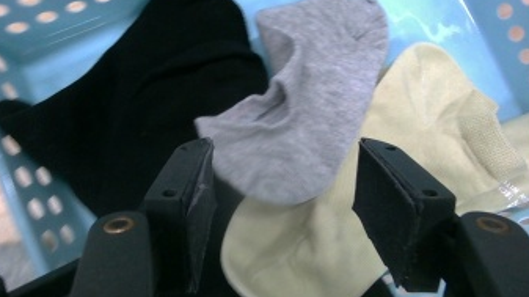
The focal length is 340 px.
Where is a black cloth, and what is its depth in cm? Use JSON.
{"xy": [179, 68], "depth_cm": 17.1}
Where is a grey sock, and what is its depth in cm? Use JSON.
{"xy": [283, 135], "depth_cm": 17.4}
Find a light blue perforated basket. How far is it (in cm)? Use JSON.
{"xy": [24, 14], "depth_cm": 16.0}
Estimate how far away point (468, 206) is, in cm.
18.1
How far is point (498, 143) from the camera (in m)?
0.178
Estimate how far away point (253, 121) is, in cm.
16.8
